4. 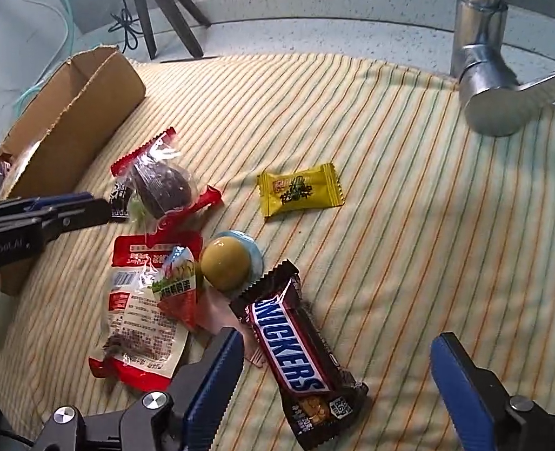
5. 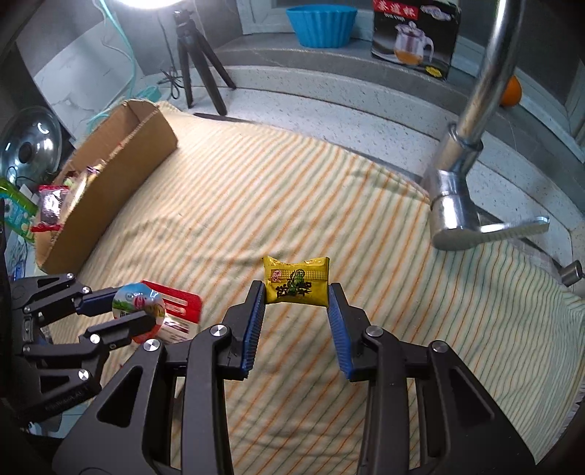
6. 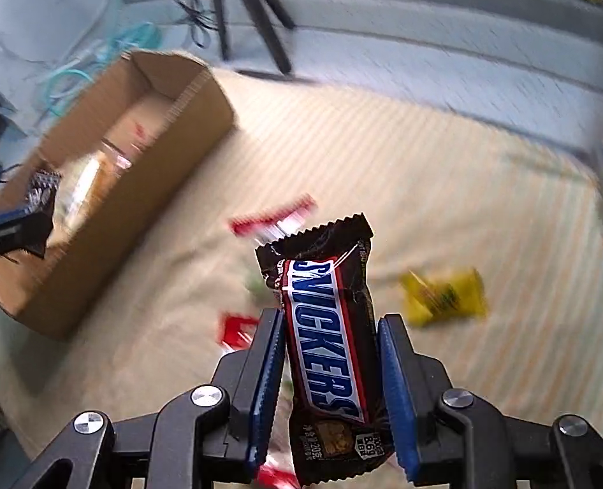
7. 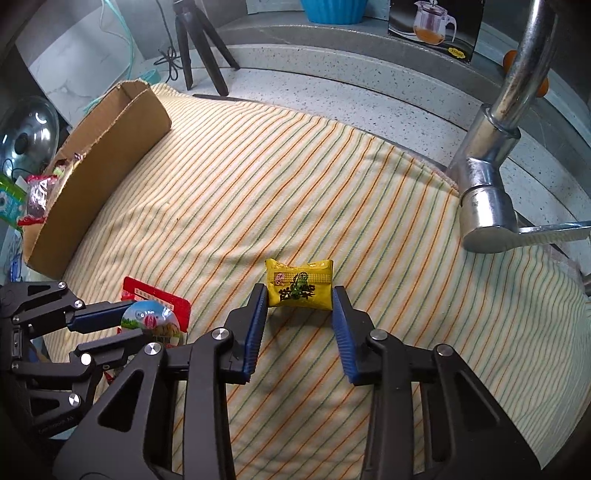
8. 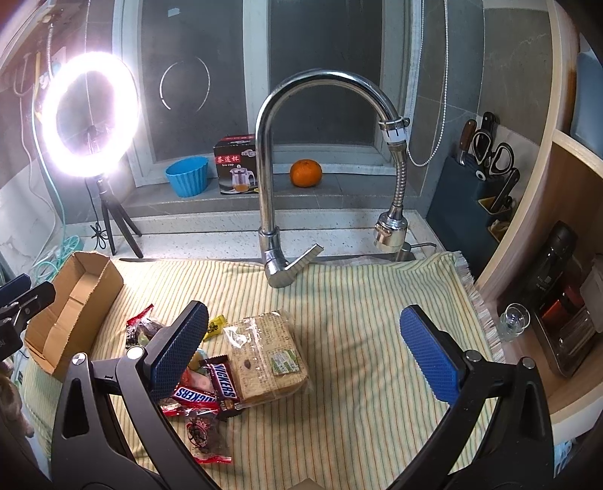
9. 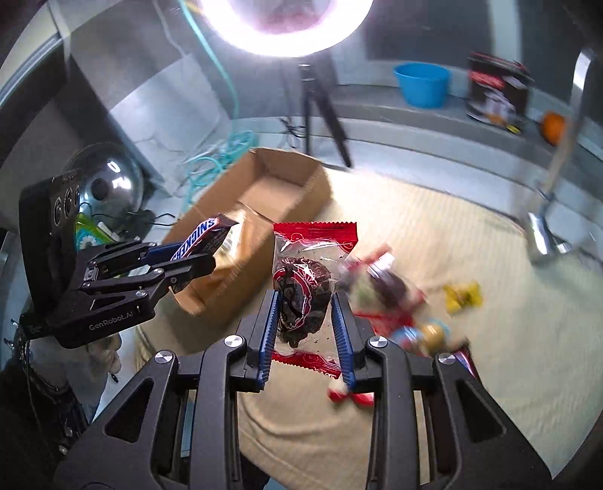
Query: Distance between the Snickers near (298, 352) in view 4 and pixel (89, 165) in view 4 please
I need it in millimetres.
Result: 277 mm
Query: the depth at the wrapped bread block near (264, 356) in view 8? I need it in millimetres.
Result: 249 mm
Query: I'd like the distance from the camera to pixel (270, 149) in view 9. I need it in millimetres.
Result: 363 mm
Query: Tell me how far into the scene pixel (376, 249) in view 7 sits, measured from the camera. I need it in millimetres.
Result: 138 mm
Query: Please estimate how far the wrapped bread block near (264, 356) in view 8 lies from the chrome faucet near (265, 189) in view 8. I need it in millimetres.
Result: 225 mm
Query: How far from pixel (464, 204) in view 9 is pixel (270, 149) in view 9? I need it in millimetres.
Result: 314 mm
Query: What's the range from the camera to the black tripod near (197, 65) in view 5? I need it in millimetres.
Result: 259 mm
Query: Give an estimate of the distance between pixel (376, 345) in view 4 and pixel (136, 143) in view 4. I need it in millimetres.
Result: 258 mm
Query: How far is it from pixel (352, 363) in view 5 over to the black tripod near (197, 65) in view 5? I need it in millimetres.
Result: 400 mm
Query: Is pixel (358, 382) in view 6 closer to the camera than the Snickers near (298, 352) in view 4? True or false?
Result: true
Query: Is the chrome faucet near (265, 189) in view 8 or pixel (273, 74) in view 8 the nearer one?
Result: the chrome faucet near (265, 189) in view 8
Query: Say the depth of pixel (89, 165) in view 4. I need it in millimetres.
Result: 293 mm
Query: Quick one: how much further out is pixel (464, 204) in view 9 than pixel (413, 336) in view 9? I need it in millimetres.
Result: 79 mm
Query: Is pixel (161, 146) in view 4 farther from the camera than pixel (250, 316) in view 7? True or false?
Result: true
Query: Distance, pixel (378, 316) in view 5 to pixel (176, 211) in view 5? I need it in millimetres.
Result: 207 mm
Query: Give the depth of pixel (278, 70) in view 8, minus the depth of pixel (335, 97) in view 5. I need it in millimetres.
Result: 135 mm
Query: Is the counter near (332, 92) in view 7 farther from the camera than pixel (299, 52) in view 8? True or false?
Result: false
